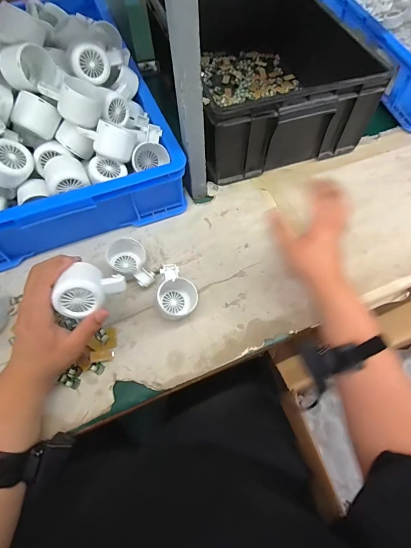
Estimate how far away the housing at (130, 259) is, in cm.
51.8
